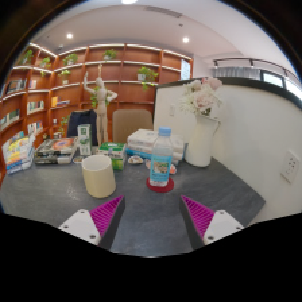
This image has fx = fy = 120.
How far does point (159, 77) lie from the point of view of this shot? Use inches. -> About 81.6 in.
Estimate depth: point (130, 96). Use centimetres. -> About 221.5 cm.
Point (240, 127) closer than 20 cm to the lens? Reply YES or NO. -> NO.
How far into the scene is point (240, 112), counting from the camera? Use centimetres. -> About 37.8 cm.
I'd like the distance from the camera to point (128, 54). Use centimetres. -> About 180.8 cm.
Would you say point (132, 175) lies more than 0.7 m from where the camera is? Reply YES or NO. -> NO.
